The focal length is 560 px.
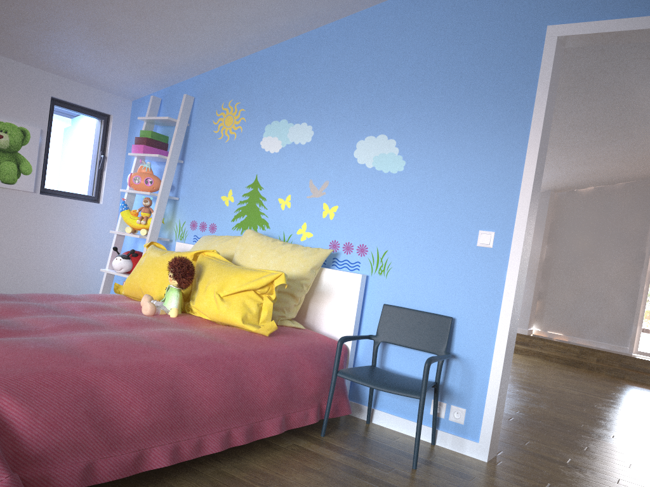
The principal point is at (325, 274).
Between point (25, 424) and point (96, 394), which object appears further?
point (96, 394)

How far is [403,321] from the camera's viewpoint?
2981 mm

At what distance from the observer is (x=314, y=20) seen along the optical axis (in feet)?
11.0

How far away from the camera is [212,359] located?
2.30 meters

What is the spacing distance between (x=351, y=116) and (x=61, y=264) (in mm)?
2442

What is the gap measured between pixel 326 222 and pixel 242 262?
56 centimetres

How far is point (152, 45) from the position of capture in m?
3.58

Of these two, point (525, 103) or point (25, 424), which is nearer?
point (25, 424)

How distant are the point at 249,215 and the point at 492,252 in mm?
1637

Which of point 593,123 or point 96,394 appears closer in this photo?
point 96,394

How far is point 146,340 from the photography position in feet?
7.40

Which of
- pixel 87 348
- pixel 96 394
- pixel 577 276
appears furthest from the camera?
pixel 577 276

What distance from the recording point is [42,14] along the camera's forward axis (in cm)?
318

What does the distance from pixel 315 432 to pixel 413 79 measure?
76.9 inches

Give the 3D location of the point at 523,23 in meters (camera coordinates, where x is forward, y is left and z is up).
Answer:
(2.75, -0.97, 1.23)

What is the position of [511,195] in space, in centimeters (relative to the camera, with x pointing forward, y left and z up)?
(275, -91, 39)

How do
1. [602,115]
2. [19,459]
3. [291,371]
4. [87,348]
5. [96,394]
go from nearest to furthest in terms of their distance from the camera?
[19,459]
[96,394]
[87,348]
[291,371]
[602,115]

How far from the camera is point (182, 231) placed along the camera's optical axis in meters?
4.07

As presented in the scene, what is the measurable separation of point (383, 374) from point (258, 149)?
174cm

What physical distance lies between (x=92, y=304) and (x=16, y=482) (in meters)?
1.43

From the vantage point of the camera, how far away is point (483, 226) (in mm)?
2825

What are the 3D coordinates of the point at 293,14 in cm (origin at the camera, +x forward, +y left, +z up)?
(328, 18, 152)

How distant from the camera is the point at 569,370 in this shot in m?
7.70
